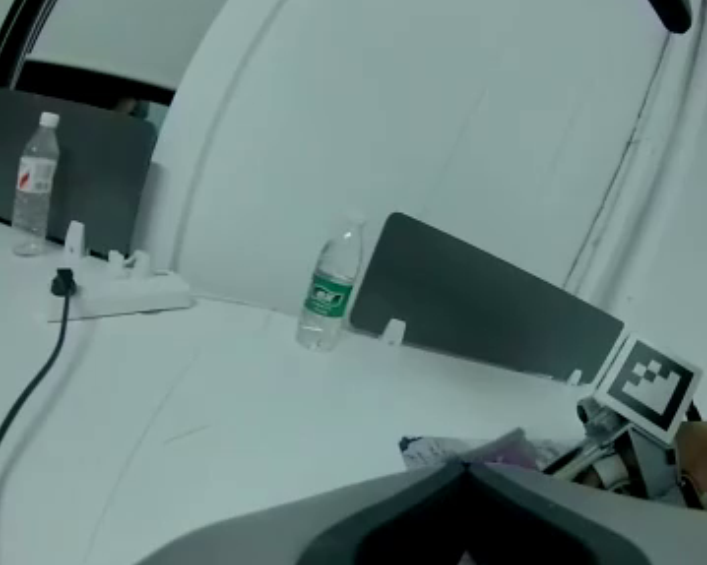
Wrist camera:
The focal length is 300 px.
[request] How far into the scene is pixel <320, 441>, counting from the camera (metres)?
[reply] 0.293m
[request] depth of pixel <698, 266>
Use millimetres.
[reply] 524mm
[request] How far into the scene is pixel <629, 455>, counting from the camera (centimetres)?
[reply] 11.6cm
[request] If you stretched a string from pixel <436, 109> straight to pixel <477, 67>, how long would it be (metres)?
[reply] 0.152m
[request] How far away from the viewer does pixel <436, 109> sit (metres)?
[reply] 0.605m
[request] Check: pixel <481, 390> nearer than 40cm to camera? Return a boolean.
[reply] false
